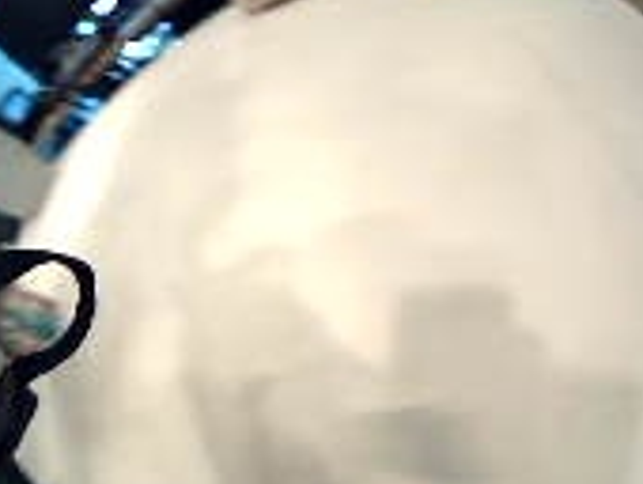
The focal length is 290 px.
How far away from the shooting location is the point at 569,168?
0.324 ft

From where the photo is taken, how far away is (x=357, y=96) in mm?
165

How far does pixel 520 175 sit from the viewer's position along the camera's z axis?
0.352 ft

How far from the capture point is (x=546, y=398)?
2.82 inches

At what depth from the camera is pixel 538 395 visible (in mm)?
73

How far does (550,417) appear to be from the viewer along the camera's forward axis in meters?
0.068
